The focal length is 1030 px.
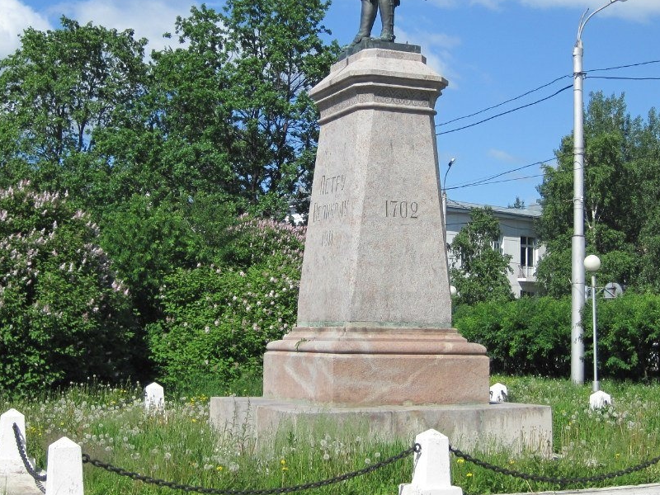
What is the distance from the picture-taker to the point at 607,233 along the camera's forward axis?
160 ft

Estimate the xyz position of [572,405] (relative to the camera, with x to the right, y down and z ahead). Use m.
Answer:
(3.07, 1.99, 13.08)

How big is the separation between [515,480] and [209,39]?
30.5 m

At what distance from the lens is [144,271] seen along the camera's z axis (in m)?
20.6

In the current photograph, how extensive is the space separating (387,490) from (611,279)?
1617 inches

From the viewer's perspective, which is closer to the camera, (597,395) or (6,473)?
(6,473)

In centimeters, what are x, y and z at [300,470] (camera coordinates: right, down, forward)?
(-22, 166, 774)

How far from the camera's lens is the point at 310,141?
36280 millimetres

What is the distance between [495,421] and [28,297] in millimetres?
10542

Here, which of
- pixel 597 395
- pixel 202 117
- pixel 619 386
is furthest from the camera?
pixel 202 117

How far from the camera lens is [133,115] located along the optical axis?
36.3 metres

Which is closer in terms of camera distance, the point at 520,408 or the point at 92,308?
the point at 520,408

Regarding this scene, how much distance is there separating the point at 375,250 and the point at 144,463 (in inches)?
118

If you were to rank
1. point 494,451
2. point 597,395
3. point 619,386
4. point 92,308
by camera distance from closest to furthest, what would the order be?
point 494,451 → point 597,395 → point 92,308 → point 619,386

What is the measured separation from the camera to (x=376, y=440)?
27.7 ft

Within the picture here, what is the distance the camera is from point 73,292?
1726 centimetres

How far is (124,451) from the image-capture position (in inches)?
340

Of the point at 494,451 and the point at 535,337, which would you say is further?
the point at 535,337

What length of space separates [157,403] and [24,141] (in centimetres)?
2594

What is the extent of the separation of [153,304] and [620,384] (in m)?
10.6

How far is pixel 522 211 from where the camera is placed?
67709mm

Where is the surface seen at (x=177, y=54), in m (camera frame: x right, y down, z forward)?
(-5.37, -6.80, 36.12)

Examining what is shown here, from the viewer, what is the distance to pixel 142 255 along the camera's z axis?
20.8m
